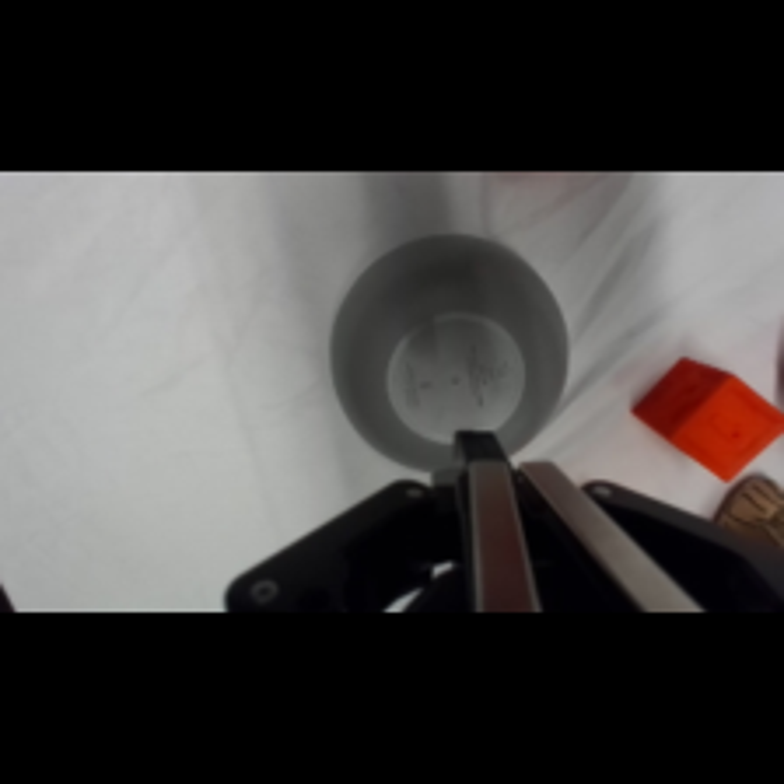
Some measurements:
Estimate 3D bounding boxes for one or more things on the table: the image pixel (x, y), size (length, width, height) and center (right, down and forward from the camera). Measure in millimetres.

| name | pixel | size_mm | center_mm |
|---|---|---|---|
| gray metal cup | [442, 337] | [154, 147, 64] | [38, -27, 289] |

